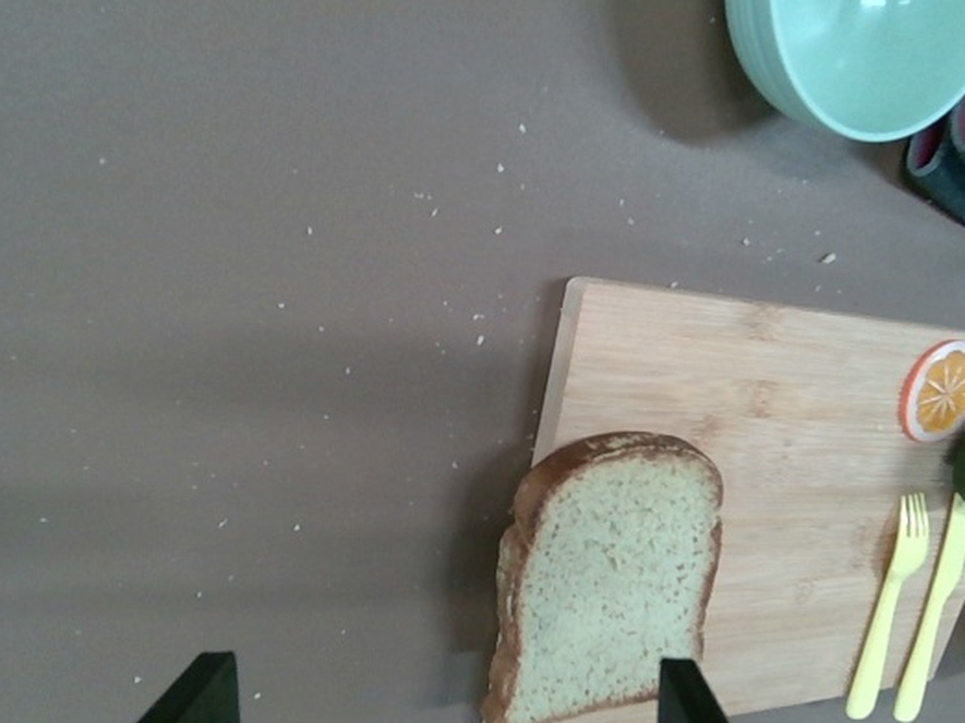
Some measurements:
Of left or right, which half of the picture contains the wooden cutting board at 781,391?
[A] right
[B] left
A
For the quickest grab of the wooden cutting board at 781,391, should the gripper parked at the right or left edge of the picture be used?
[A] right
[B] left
A
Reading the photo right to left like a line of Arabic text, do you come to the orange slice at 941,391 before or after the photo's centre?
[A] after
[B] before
B
